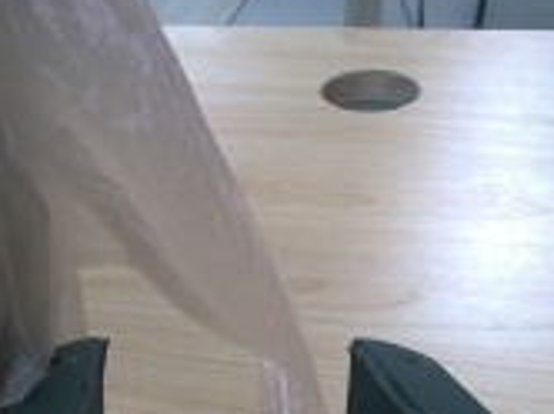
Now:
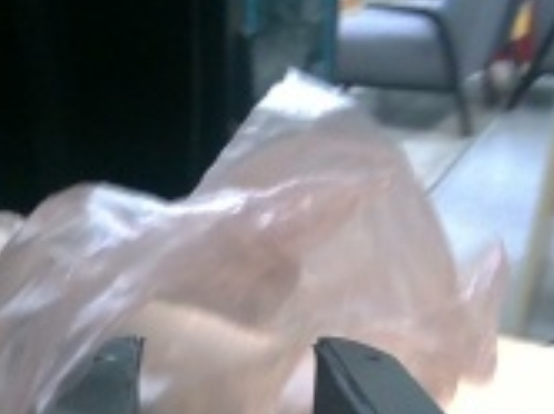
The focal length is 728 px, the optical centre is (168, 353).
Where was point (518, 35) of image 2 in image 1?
out of view
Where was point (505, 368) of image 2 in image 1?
[245, 49]
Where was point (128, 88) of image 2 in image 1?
out of view
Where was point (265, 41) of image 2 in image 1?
out of view
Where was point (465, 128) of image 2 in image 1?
out of view
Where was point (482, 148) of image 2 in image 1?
out of view
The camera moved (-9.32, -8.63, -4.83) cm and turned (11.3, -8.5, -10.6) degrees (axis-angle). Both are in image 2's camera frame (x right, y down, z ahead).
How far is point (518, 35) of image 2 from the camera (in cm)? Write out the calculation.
Same point in image 1: out of view, so can't triangulate
Depth ≈ 330.5 cm
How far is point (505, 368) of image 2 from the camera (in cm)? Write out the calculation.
Same point in image 1: (245, 49)
Lens distortion: small
Without the rotation = (245, 49) rotated by (-11.3, 8.5, 10.6) degrees = (390, 228)
Shift in y = 228 - 368 = -140 px
Pixels from centre = 228 - 353 = -125 px
Depth = (focal length × move down - pixels from centre × move ahead) / shift = (728 × (-8.63) - (-125) × (-4.83)) / (-140) = (-6282.64 - 603.75) / (-140) = -6886.39 / (-140) = 49.2 cm
